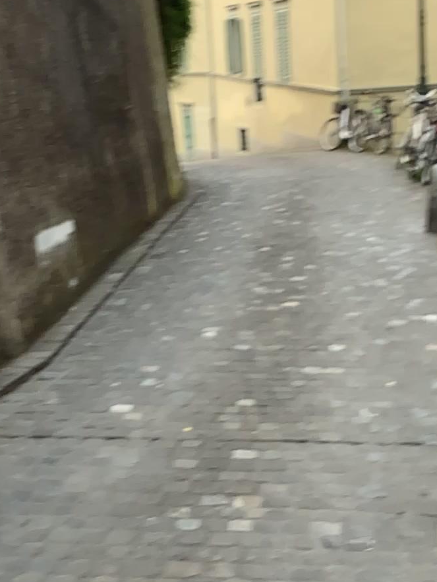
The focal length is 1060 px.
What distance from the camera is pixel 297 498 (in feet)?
11.7

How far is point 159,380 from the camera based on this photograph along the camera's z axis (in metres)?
4.88

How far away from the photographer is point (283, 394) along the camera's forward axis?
15.1 feet

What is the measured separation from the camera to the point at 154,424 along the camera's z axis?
431 cm

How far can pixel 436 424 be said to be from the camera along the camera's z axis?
4.18 meters
